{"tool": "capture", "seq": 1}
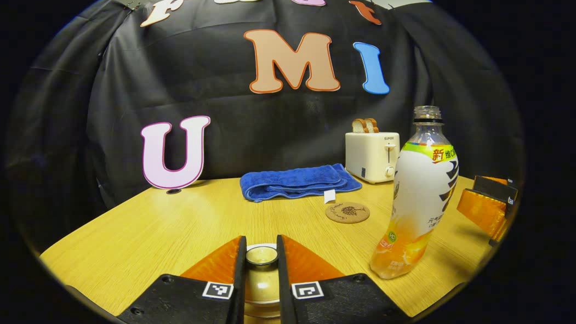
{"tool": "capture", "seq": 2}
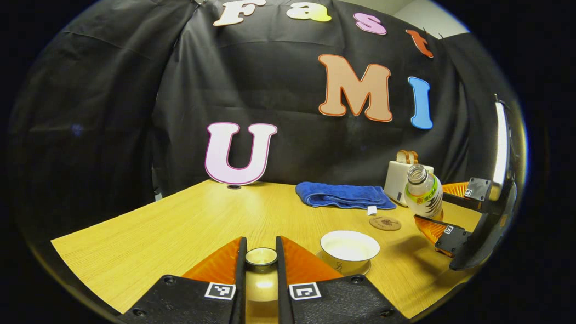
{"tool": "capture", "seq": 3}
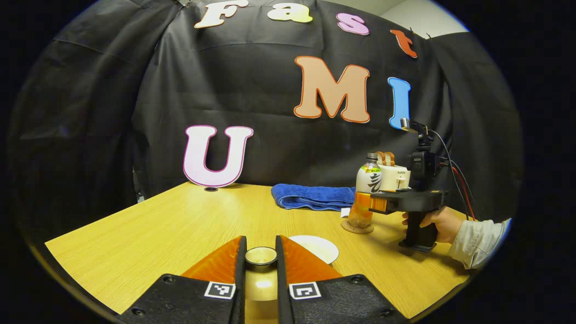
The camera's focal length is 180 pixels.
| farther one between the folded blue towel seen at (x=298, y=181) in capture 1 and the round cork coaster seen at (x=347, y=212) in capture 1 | folded blue towel |
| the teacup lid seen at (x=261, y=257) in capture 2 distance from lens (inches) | 4 |
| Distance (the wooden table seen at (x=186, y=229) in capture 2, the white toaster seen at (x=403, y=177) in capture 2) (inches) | 27 |
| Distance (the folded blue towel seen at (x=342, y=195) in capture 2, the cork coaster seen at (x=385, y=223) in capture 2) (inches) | 8 |
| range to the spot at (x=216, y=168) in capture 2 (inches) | 28 |
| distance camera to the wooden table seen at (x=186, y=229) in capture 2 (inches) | 11 |
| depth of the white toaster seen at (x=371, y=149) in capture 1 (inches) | 18 |
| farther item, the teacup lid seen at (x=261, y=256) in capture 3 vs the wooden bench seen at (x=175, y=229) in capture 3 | wooden bench |
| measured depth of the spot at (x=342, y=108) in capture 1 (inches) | 26 |
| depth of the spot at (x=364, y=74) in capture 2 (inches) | 26 |
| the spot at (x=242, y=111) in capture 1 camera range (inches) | 24 |
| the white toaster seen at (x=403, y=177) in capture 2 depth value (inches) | 21 |
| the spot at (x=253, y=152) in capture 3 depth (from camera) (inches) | 30 |
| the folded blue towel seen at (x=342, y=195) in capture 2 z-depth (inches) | 22 |
